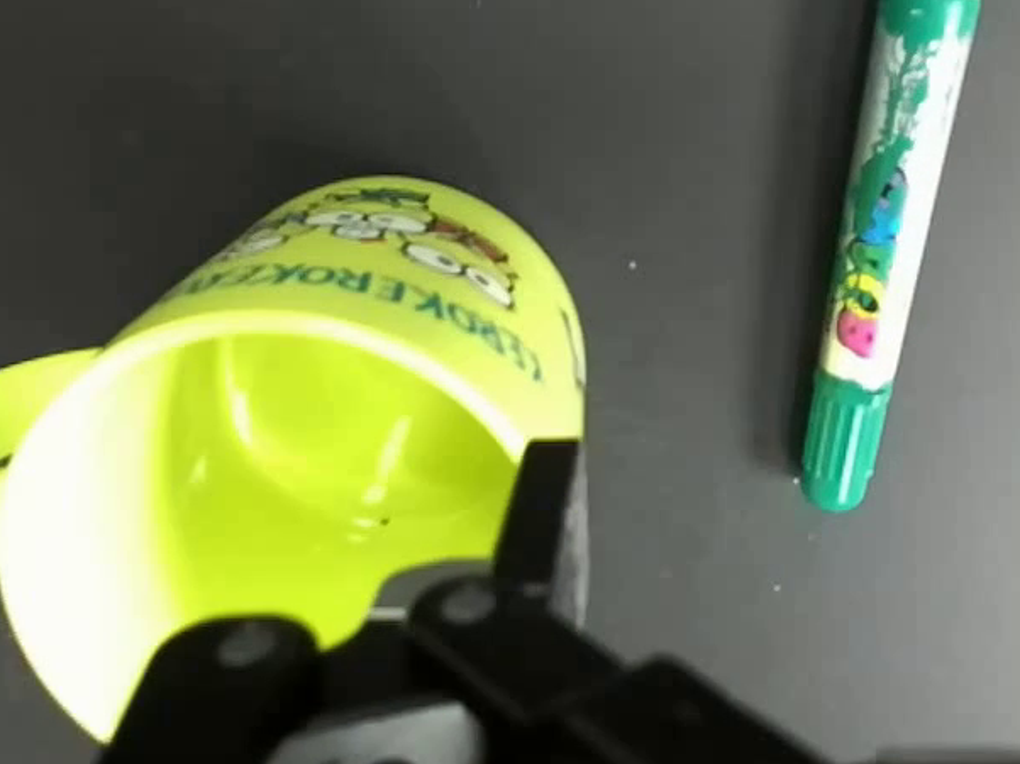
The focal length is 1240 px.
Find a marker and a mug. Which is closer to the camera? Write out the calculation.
Marker: pixel (888, 214), depth ~ 25.3 cm
Mug: pixel (366, 276), depth ~ 19.6 cm
Comparison: 19.6 < 25.3
Closer to the camera: mug
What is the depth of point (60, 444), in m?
0.184
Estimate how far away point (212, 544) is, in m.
0.250
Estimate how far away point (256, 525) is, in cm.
26.8
